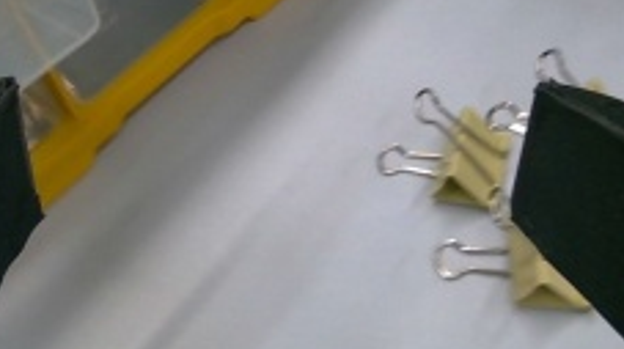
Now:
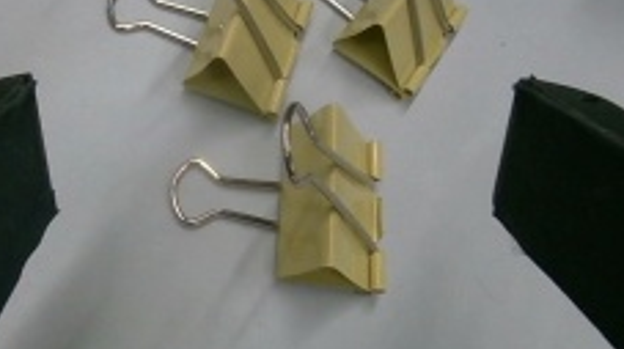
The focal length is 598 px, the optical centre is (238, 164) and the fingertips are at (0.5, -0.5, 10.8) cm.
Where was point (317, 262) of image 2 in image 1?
[534, 282]
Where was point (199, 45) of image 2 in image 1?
[438, 174]
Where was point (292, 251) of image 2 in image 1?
[519, 282]
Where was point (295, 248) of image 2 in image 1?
[520, 279]
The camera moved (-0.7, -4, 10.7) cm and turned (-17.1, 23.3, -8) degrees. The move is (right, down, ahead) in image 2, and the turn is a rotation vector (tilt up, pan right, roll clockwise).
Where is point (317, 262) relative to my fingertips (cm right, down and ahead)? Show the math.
Match in image 1: (534, 282)
Lens distortion: small
With the camera's turn undone = (534, 282) rotated by (17.1, -23.3, 8) degrees = (261, 117)
Disparity in y = 117 − 262 = -145 px
Pixels from centre = 117 − 164 = -47 px
Depth = (focal length × move down − pixels from centre × move ahead) / disparity = (598 × (-4) − (-47) × 10.7) / (-145) = (-2392 − (-502.9)) / (-145) = -1889.1 / (-145) = 13.0 cm
Right of the camera = (x − centre x) × depth / focal length = (317 − 238) × 13.0 / 598 = 1.7 cm
Down from the camera = (y − centre y) × depth / focal length = (262 − 164) × 13.0 / 598 = 2.1 cm
From the fingertips = (right, down, depth) − fingertips = (1.7, 2.1, 13.0) − (0.5, -0.5, 10.8) = (1.2, 2.6, 2.2) cm
Between the fingers? no
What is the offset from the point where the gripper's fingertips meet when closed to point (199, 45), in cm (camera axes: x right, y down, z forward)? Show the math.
Match in image 1: (438, 174)
Lens distortion: small
With the camera's turn undone = (438, 174) rotated by (17.1, -23.3, 8) degrees = (199, 4)
Disparity in y = 4 − 45 = -41 px
Pixels from centre = 4 − 164 = -160 px
Depth = (focal length × move down − pixels from centre × move ahead) / disparity = (598 × (-4) − (-160) × 10.7) / (-41) = (-2392 − (-1712)) / (-41) = -680 / (-41) = 16.6 cm
Right of the camera = (x − centre x) × depth / focal length = (199 − 238) × 16.6 / 598 = -1.1 cm
Down from the camera = (y − centre y) × depth / focal length = (45 − 164) × 16.6 / 598 = -3.3 cm
From the fingertips = (right, down, depth) − fingertips = (-1.1, -3.3, 16.6) − (0.5, -0.5, 10.8) = (-1.6, -2.8, 5.8) cm
Between the fingers? no
